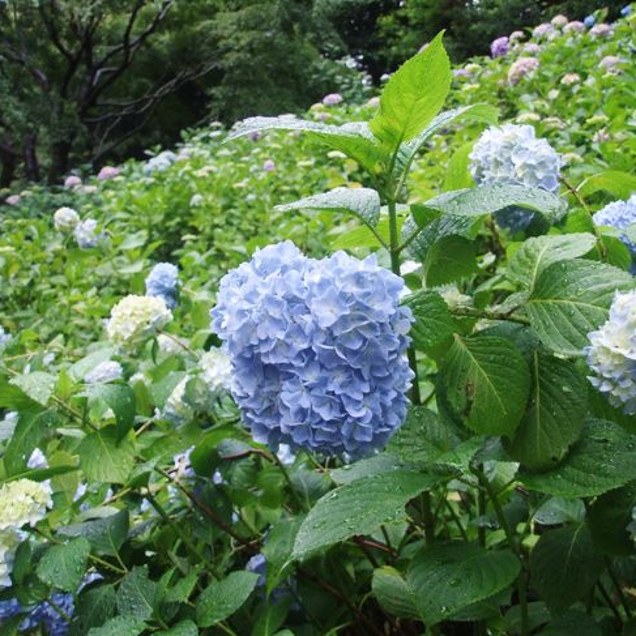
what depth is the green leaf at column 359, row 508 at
About 35 inches.
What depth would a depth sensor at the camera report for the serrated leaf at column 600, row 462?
Roughly 35 inches.
